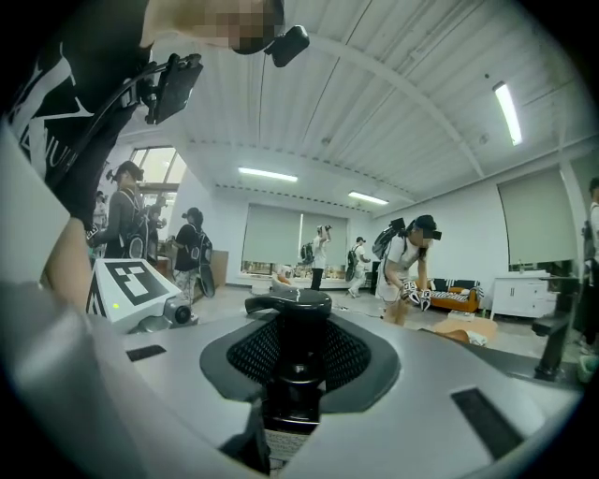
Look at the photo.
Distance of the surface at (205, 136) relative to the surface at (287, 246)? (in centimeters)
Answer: 345 centimetres
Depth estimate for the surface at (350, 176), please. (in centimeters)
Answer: 281 centimetres
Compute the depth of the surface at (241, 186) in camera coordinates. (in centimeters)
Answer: 388 centimetres
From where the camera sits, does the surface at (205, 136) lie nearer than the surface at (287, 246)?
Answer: Yes
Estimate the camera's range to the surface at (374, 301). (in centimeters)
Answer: 313 centimetres
